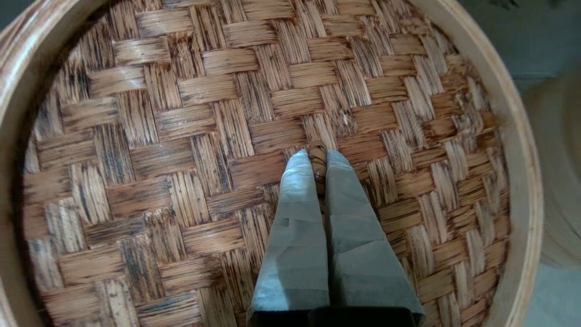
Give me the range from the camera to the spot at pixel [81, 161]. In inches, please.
5.5

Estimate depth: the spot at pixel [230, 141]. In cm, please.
15.2

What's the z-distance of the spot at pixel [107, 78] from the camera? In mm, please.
143

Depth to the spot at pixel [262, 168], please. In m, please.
0.151

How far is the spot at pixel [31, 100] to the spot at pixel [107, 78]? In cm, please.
3.3

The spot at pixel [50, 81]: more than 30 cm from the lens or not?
No.

